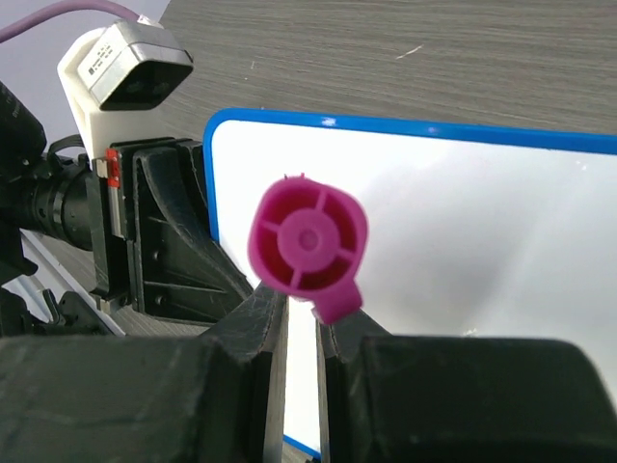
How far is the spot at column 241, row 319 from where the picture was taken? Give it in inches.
It's 3.6 in away.
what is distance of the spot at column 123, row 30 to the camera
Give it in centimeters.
Around 17.5 cm.
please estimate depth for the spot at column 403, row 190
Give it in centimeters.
The camera is 15.3 cm from the spot at column 403, row 190.
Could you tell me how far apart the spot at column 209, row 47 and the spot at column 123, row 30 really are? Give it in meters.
Looks like 0.334 m.
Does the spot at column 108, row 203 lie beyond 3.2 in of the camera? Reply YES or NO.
YES
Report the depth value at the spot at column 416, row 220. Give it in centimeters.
It's roughly 15.4 cm from the lens.
